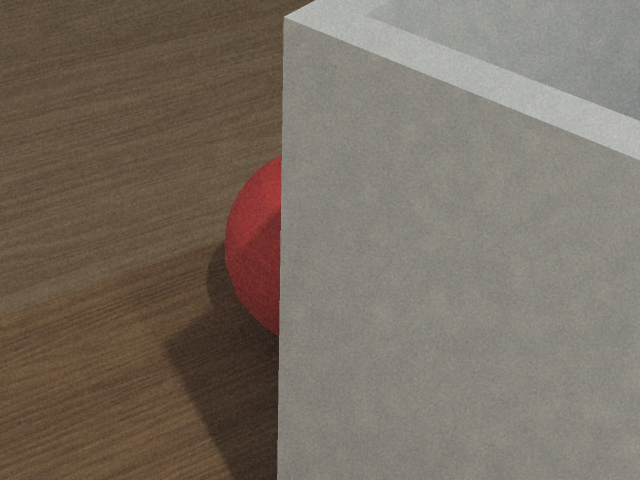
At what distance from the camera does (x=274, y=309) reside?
1.129ft

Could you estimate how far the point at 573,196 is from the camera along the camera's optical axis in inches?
6.94

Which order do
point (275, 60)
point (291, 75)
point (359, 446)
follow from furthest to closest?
point (275, 60), point (359, 446), point (291, 75)

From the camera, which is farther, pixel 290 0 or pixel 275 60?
pixel 290 0

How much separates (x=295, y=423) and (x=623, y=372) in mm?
100

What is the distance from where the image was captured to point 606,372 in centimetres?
19.1

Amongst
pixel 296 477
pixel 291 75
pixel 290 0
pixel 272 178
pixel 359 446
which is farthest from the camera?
pixel 290 0

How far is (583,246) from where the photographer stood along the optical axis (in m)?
0.180

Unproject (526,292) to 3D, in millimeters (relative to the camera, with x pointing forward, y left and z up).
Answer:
(193, -38, -10)

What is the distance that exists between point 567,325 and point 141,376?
20.2 centimetres

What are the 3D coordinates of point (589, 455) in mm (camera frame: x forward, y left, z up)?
(204, -52, -42)

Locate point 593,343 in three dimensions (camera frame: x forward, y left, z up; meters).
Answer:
(0.189, -0.049, -0.019)

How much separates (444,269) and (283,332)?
0.057m

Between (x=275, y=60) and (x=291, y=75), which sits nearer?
(x=291, y=75)

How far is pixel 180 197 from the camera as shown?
1984 mm

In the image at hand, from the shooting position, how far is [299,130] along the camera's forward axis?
0.693 ft

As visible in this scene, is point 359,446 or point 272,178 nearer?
point 359,446

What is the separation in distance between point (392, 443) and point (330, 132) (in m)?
0.078

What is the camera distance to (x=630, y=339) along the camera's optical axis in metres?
0.183

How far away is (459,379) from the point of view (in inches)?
8.54

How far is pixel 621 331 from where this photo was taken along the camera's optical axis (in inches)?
7.23

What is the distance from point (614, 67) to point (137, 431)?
0.191 meters
